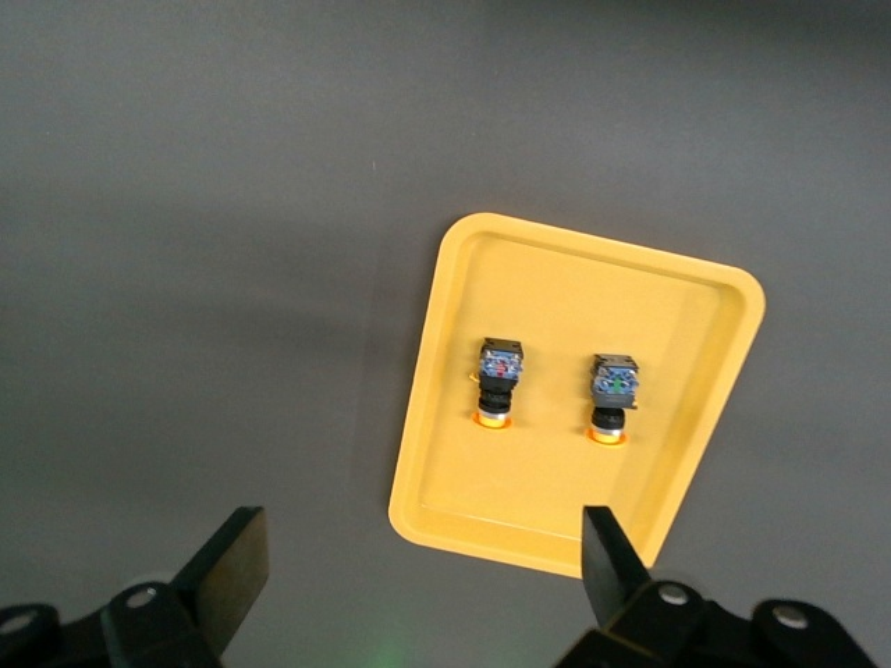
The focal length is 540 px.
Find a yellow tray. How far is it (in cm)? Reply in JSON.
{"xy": [499, 494], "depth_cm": 54.2}
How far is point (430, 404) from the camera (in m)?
0.50
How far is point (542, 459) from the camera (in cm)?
52.4
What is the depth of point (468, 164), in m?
0.43
